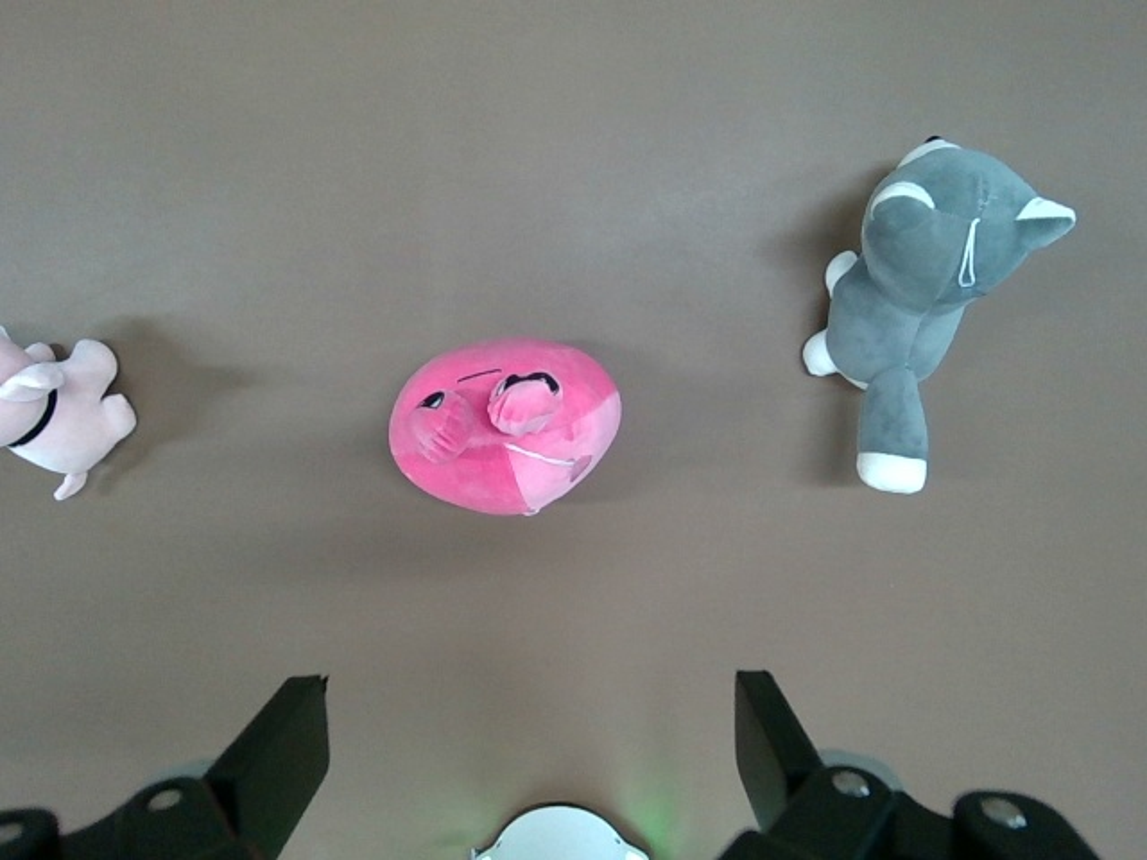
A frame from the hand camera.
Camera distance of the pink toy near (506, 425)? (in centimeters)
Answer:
46.5
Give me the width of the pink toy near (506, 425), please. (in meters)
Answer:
0.177
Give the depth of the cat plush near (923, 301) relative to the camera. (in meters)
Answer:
0.516
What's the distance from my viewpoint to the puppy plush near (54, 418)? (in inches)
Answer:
23.0
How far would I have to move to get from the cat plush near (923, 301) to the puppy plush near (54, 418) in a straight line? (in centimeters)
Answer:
71.2
